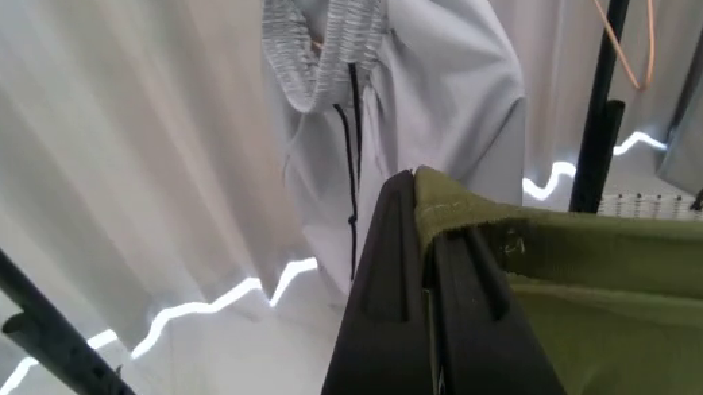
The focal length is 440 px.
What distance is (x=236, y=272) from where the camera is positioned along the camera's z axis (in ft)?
4.33

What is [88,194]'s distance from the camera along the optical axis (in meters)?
1.02

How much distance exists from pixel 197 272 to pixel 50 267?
34.1cm

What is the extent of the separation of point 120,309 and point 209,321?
0.770 ft

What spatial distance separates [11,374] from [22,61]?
86.1 cm

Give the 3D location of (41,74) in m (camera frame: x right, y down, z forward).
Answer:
(-0.590, -0.235, 0.861)

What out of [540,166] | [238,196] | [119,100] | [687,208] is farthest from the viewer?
[540,166]

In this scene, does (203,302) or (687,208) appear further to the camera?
(203,302)

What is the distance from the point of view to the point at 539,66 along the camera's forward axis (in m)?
1.31

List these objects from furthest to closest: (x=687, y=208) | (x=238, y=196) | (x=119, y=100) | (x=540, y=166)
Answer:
(x=540, y=166) > (x=238, y=196) > (x=119, y=100) > (x=687, y=208)

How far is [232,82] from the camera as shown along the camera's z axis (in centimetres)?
99.4

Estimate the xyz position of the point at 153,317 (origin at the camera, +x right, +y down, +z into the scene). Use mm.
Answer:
(-570, 347, 1292)

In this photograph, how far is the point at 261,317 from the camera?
1283 mm

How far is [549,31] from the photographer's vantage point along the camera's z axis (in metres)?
1.24

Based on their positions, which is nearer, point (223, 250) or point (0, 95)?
point (0, 95)

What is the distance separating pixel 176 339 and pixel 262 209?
45.0 cm

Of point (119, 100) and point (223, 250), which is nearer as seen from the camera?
point (119, 100)

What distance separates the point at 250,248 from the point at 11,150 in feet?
1.90

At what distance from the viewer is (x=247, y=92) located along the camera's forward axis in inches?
40.11

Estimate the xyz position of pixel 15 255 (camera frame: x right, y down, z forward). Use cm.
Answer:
(-75.5, 13.1, 102.2)

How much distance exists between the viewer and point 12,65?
2.752ft

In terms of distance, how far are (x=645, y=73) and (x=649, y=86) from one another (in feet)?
0.22

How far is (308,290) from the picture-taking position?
1.33 metres
